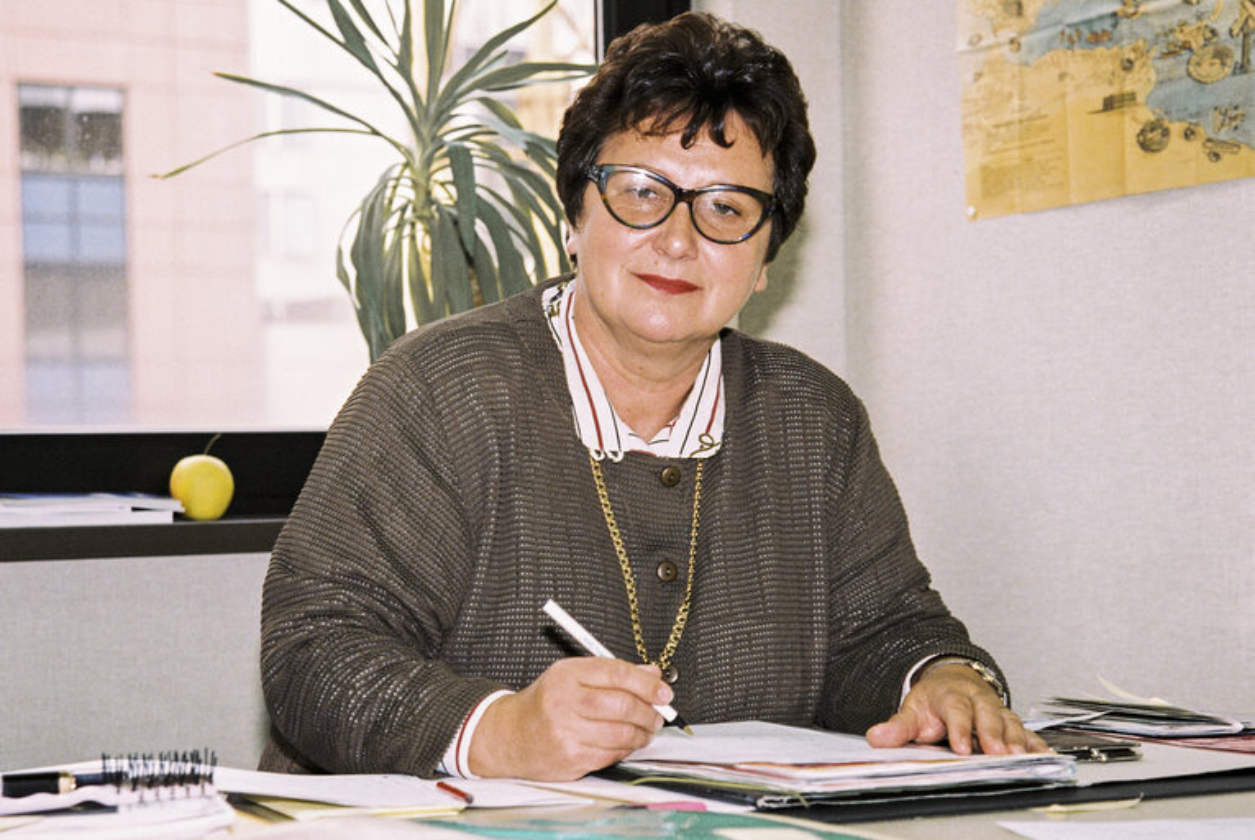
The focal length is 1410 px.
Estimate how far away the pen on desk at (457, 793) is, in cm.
100.3
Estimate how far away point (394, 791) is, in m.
0.986
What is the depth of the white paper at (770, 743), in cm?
115.5
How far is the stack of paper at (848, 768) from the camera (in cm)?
103.5
